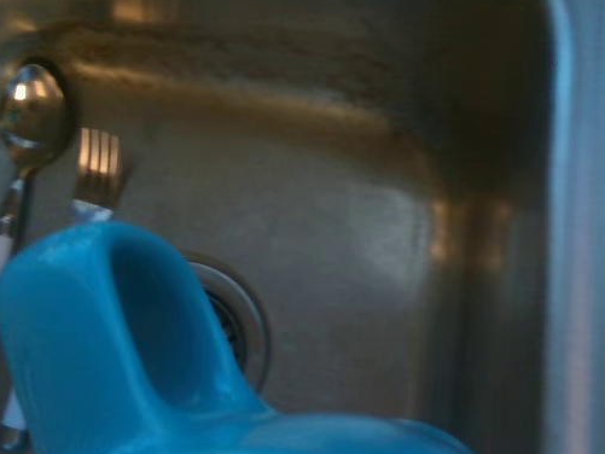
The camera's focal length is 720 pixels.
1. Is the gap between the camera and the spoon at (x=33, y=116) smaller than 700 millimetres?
yes
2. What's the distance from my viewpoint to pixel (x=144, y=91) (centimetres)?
43.6
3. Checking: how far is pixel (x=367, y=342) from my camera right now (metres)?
0.391
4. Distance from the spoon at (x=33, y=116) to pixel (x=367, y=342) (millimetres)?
233
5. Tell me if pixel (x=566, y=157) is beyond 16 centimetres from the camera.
yes
